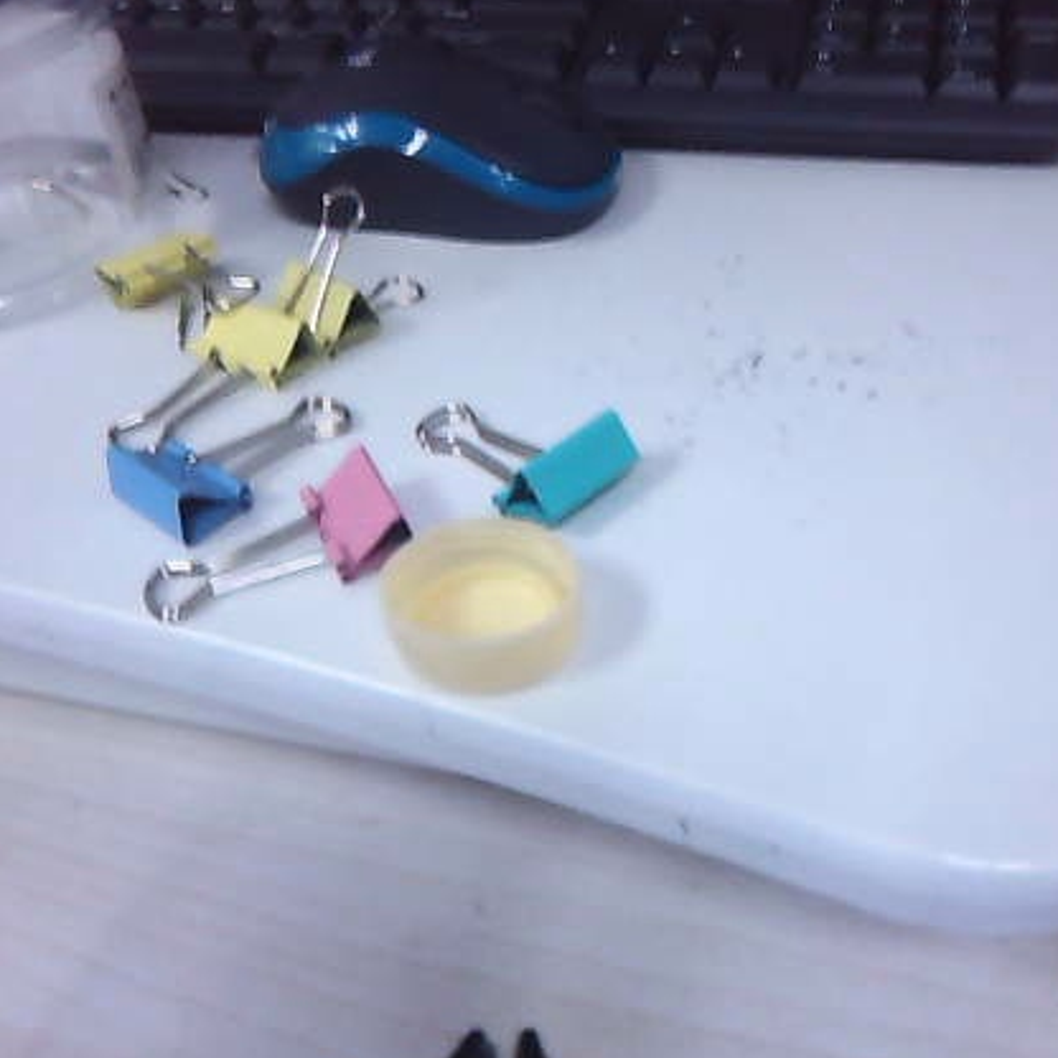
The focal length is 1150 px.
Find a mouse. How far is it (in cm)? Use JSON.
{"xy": [453, 148], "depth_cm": 29.2}
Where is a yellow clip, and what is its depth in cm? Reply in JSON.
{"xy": [153, 270], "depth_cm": 28.4}
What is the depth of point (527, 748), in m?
0.186
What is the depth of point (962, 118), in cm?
31.8
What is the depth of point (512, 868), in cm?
23.5
